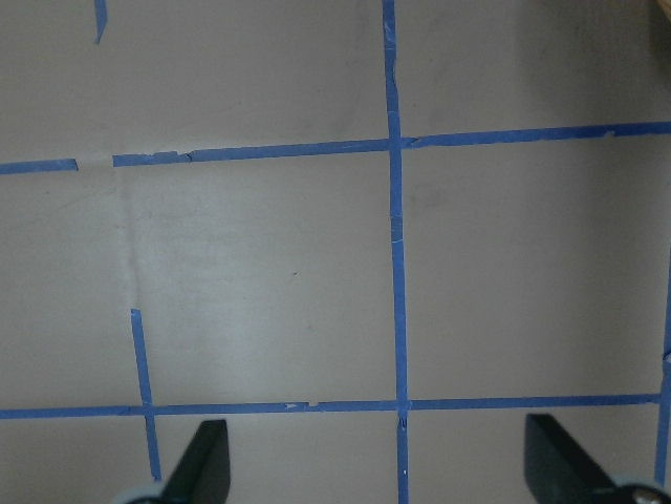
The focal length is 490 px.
### i need the depth for the spot at pixel x=209, y=176
[centimeters] Just the number.
42.9

### Check whether the distance from the camera to the spot at pixel x=566, y=30 exceeds 19 cm. (yes/no)
yes

### What's nearer the camera in this picture, the spot at pixel x=535, y=424 or the spot at pixel x=249, y=238?
spot at pixel x=535, y=424

### For this image, determine the depth of the spot at pixel x=587, y=176. [centimeters] Just the number.
40.9

### Estimate how far the spot at pixel x=587, y=176 lies from the spot at pixel x=535, y=424 in the physical scene. [centimeters] Just the number.
33.2

### Find the real distance, not the image one, between the spot at pixel x=61, y=345 and the spot at pixel x=209, y=176. [centimeters] Just the number.
22.2

### How far from the camera would you say the spot at pixel x=582, y=403 is in centimeters? Just the number.
44.6

### What is the depth value of the spot at pixel x=61, y=345 in centimeters? Just the number.
46.8

